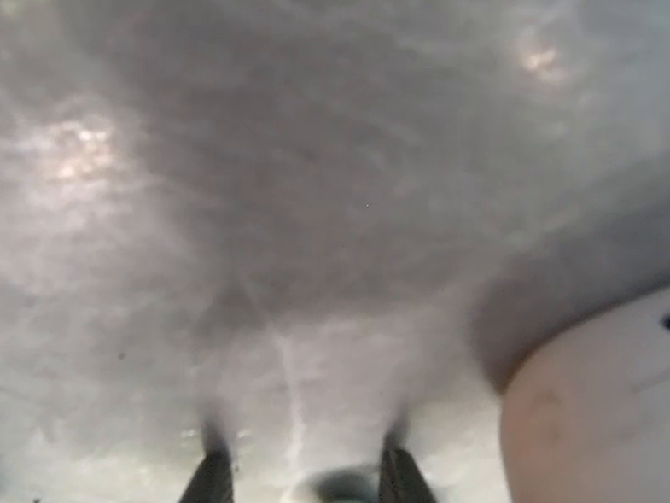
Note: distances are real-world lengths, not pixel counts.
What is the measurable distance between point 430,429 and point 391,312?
30mm

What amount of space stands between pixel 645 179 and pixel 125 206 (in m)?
0.056

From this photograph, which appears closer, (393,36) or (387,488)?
(393,36)

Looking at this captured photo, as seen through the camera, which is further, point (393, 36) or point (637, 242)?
point (637, 242)

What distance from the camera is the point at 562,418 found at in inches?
2.87

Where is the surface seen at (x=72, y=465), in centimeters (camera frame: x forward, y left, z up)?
(9.8, 4.3, -3.2)

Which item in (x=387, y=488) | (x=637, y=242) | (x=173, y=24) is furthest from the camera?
(x=387, y=488)

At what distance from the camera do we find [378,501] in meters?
0.110

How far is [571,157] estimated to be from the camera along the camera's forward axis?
61mm

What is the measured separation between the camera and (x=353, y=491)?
0.112m

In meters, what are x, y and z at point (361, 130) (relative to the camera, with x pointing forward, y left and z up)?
(0.056, -0.002, 0.011)

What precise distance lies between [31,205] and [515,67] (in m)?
0.050

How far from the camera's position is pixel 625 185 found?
64 mm

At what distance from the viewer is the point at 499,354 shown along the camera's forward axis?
0.085 m

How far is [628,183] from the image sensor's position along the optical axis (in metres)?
0.064

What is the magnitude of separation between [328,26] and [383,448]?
0.073m

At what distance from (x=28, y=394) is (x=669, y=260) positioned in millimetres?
86

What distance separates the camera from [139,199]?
2.35 inches

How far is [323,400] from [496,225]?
1.51 inches

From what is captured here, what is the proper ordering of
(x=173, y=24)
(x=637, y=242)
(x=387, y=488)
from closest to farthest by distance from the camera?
(x=173, y=24) → (x=637, y=242) → (x=387, y=488)

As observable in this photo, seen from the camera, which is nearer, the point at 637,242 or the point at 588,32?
the point at 588,32

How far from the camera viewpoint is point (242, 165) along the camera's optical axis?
5.8 cm

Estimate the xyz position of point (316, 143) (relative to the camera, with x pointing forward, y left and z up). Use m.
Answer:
(0.056, 0.002, 0.010)
